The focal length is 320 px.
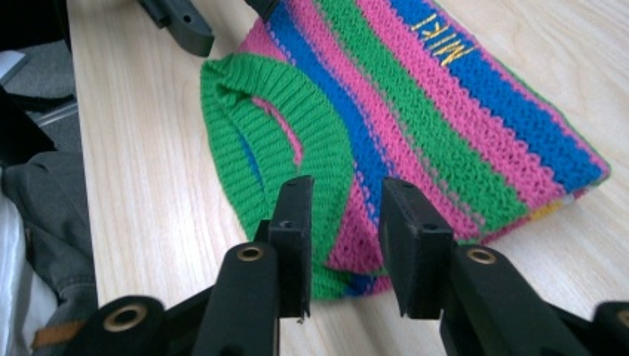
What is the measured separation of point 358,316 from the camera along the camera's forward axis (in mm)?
121

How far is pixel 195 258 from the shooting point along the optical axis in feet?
0.471

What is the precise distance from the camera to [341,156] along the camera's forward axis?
12.8 centimetres

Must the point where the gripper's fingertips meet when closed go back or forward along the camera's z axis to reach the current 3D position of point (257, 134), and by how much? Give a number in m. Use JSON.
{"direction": "forward", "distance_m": 0.050}

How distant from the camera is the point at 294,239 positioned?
0.228ft

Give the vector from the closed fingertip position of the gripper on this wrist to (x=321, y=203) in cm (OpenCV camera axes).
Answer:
(-0.6, 0.3, 0.4)

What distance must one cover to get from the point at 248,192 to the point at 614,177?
15.5cm

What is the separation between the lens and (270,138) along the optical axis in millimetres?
159

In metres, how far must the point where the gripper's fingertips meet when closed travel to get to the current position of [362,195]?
0.008

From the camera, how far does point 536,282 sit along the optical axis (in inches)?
4.68

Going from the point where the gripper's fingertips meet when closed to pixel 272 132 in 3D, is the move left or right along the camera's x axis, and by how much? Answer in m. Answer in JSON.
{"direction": "left", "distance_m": 0.030}

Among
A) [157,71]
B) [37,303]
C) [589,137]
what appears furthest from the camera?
[37,303]

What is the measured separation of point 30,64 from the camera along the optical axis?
124.8cm

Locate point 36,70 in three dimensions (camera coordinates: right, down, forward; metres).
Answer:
(-1.060, -0.410, 1.223)

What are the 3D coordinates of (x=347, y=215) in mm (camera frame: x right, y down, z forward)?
(11, 13, 109)

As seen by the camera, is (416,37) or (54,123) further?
(54,123)

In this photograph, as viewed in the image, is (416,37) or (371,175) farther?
(416,37)

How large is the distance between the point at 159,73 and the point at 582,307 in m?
0.242

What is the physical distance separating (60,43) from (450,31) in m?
1.647

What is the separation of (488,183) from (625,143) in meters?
0.094

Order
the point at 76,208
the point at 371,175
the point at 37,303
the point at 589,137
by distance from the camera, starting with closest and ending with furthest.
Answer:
the point at 371,175 < the point at 589,137 < the point at 37,303 < the point at 76,208

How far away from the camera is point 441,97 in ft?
0.400

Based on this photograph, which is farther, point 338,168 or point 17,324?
point 17,324

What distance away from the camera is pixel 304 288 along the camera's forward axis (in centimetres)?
7.1

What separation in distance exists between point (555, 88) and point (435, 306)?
145mm

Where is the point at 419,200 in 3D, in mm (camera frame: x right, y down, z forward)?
(26, 6, 81)

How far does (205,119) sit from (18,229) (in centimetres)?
18.6
